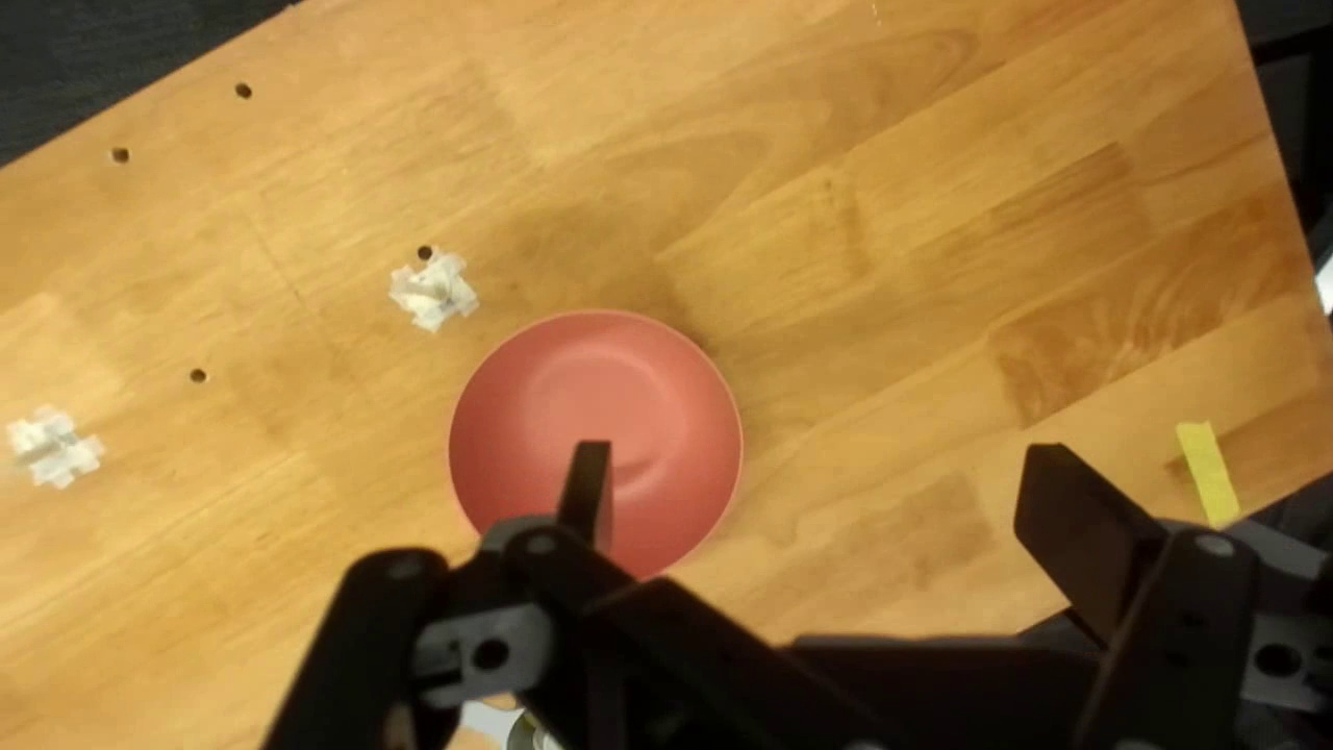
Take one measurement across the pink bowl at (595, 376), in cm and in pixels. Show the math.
True size: about 16.8 cm
Opposite edges: (461, 395), (739, 474)
Apparent size = sqrt((739 - 461)^2 + (474 - 395)^2) = 289 px
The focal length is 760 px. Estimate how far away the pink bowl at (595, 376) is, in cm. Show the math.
Distance from the camera = focal length * true size / apparent size = 760 * 16.8 / 289 = 44.2 cm
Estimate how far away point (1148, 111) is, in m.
0.491
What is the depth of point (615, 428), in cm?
49.6
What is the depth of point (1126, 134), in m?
0.493
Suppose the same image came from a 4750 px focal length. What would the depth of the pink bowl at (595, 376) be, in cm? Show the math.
Distance from the camera = focal length * true size / apparent size = 4750 * 16.8 / 289 = 276.1 cm
